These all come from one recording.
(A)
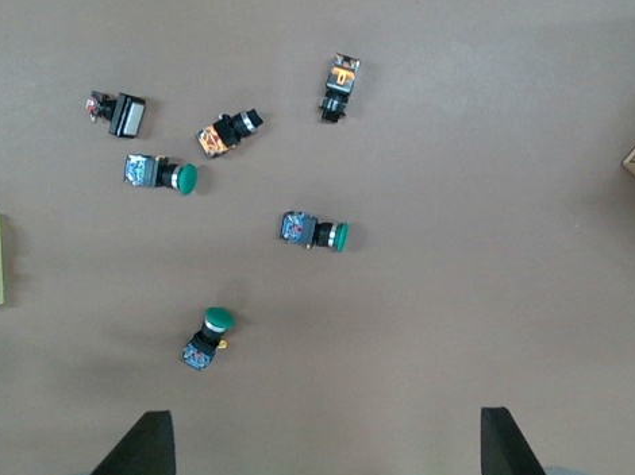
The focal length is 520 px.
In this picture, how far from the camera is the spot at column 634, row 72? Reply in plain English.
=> I'd say 23.3 in.
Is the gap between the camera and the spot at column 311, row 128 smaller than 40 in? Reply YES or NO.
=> YES
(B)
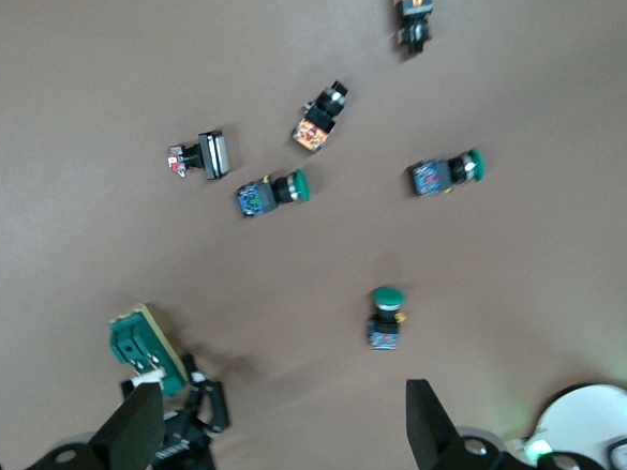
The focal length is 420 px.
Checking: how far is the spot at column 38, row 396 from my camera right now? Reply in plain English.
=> Its depth is about 22.1 in.
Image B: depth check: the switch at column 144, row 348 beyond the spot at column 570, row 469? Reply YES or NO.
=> YES
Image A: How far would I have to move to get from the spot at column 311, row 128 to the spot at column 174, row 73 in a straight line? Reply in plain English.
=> Best guess: 7.0 in.
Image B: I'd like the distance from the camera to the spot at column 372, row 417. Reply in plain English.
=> It's about 23.6 in away.
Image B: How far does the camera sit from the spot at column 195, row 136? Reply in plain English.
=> About 18.4 in from the camera.
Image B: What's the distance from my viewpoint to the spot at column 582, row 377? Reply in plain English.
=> Roughly 23.4 in from the viewpoint.
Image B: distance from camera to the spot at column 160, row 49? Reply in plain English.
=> It's about 17.3 in away.
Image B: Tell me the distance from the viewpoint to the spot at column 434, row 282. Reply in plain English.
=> Close to 21.2 in.
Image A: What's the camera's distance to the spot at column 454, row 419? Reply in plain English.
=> I'd estimate 27.1 in.
